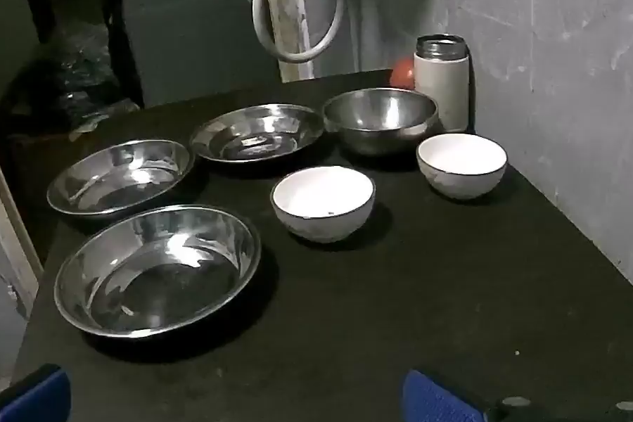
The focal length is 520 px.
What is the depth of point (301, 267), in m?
0.416
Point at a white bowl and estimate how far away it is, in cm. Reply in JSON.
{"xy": [454, 154], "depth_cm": 49.2}
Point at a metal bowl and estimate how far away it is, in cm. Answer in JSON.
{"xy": [165, 268], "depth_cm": 42.7}
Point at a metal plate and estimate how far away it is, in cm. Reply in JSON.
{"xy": [118, 179], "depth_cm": 58.0}
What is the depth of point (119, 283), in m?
0.418
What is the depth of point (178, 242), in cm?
45.1
